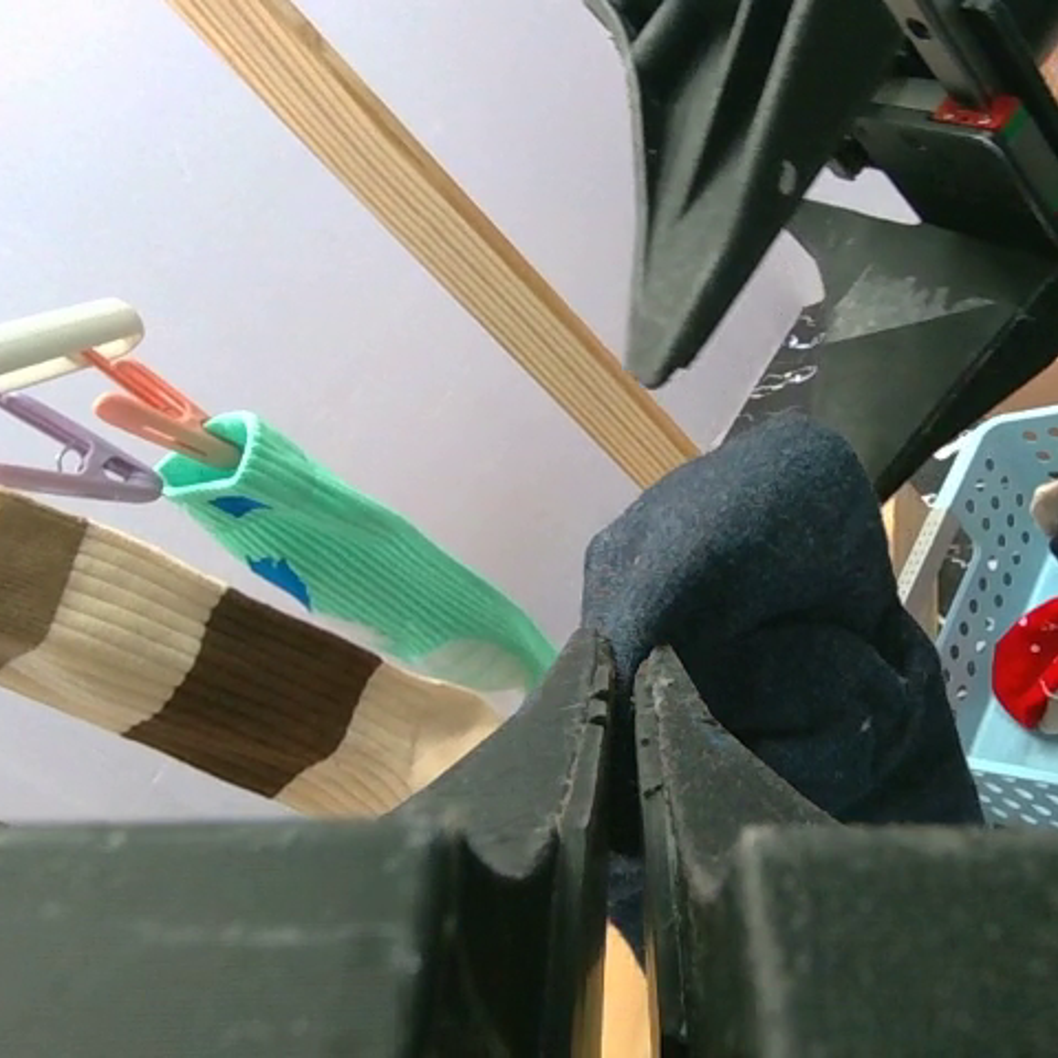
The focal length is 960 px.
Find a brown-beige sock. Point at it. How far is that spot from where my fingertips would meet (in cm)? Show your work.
Where the fingertips would meet: at (624, 652), depth ≈ 14.9 cm
Brown-beige sock: at (76, 616), depth ≈ 29.2 cm
Forward = object depth - fingertip depth = 29.2 - 14.9 = 14.3 cm
Right of the fingertips ≈ -17.2 cm
Down from the fingertips ≈ 0.6 cm
Straight-line distance = sqrt(forward^2 + right^2 + down^2) = sqrt(14.3^2 + (-17.2)^2 + 0.6^2) = 22.4 cm
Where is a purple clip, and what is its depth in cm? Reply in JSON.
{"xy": [109, 479], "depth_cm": 34.3}
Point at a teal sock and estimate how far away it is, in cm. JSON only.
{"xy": [322, 541], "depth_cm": 38.7}
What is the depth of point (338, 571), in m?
0.402
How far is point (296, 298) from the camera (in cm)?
72.0
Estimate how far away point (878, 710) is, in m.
0.156
